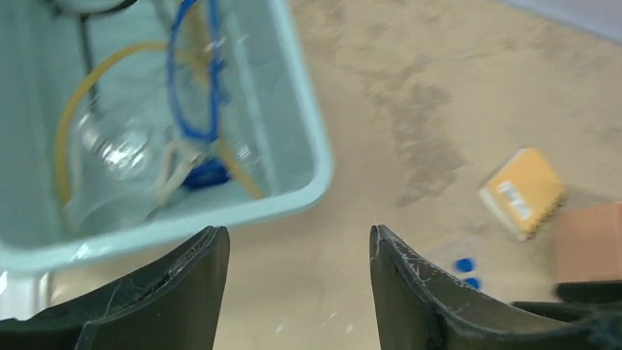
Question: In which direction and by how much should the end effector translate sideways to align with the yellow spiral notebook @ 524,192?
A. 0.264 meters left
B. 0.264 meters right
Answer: B.

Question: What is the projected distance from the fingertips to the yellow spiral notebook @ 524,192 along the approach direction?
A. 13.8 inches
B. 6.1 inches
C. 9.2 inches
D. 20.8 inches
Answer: C.

